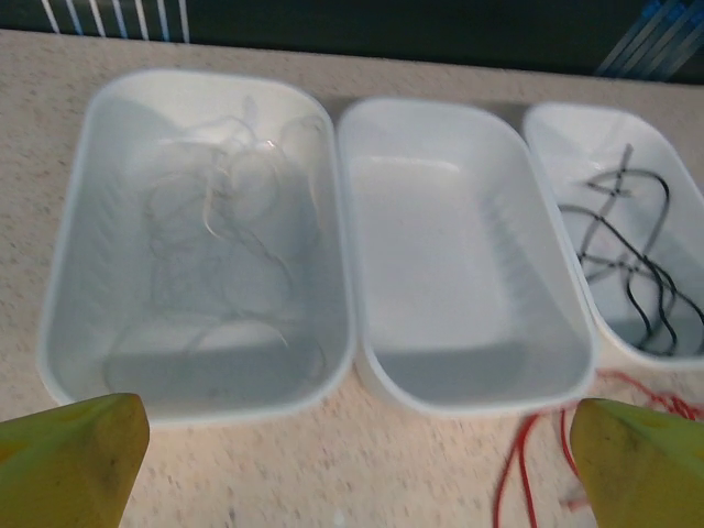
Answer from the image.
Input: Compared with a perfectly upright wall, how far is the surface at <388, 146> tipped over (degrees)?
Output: 10
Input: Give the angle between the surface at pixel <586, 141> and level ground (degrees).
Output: 80
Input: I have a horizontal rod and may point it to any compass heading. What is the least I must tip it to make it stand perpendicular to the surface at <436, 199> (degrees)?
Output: 89
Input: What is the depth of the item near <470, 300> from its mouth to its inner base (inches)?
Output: 2.5
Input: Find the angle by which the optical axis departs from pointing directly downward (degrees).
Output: 30
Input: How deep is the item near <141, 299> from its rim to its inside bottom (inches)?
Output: 2.5
